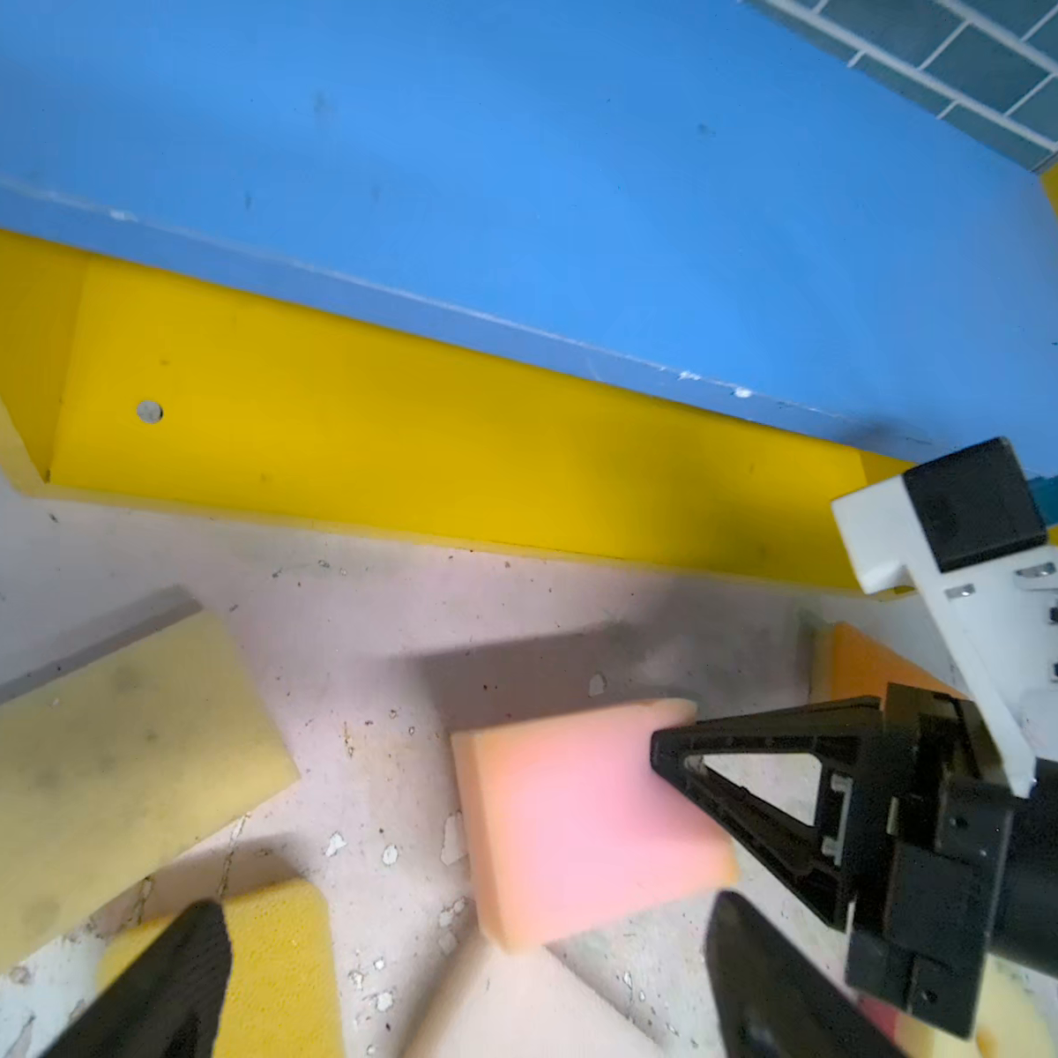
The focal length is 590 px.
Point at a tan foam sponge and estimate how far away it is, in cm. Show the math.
Location: (10, 821)
Opposite edges: (19, 697), (115, 895)
Size in the image = sqrt((115 - 19)^2 + (895 - 697)^2) = 220 px
Real size ≈ 6.7 cm
Distance from the camera = focal length * real size / size in the image = 590 * 6.7 / 220 = 18.0 cm
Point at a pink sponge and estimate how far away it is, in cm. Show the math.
Location: (592, 843)
Opposite edges: (468, 845), (693, 806)
Size in the image = sqrt((693 - 468)^2 + (845 - 806)^2) = 228 px
Real size ≈ 8.5 cm
Distance from the camera = focal length * real size / size in the image = 590 * 8.5 / 228 = 22.0 cm
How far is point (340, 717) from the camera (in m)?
0.252
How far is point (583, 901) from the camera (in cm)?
20.3
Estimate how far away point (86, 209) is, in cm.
12.2
